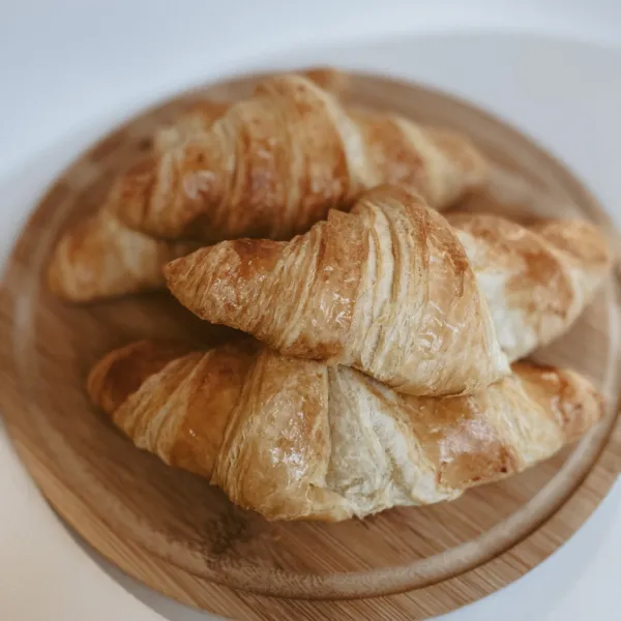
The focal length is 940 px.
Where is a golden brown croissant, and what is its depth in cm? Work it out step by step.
Location: (332, 429)
Endpoints: (92, 395), (577, 437)
Size in the image = √((577 - 92)² + (437 - 395)²) = 487 px
Physical size ≈ 14.0 cm
Depth = focal length · physical size / size in the image = 940 · 14.0 / 487 = 27.0 cm
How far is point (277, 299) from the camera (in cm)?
25.8
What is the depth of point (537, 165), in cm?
35.3
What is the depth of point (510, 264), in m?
0.286
